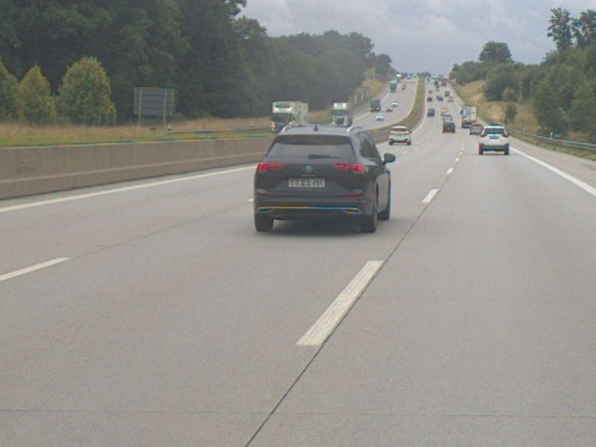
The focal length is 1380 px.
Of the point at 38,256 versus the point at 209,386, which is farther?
the point at 38,256

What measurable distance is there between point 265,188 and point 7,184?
520 inches

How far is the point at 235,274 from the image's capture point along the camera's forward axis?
570 inches

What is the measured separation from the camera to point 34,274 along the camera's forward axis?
48.1 ft

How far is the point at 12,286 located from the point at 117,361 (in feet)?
14.4

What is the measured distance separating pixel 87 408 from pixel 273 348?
2205 millimetres

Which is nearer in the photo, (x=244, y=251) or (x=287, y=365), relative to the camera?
(x=287, y=365)

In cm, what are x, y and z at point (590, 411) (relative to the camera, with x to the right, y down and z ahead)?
(159, 98, 750)

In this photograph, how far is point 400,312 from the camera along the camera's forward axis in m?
11.5

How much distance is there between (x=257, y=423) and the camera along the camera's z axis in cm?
728

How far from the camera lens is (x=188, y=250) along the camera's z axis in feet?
56.4

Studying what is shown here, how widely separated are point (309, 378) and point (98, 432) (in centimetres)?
173

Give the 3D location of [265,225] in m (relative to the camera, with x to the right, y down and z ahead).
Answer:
(-0.39, 0.02, 17.30)

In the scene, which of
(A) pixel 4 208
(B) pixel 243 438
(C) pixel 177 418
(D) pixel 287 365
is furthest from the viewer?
(A) pixel 4 208

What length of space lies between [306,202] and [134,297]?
4.71 m

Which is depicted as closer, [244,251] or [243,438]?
[243,438]

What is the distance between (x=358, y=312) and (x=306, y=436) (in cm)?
468

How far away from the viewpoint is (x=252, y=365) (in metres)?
9.03

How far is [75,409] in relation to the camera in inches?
309

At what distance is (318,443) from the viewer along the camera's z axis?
6.92 m

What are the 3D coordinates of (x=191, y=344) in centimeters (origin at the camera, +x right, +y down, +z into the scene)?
(-72, 80, 995)

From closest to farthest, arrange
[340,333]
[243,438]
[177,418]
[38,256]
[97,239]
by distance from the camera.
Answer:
1. [243,438]
2. [177,418]
3. [340,333]
4. [38,256]
5. [97,239]

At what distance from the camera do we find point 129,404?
782 centimetres
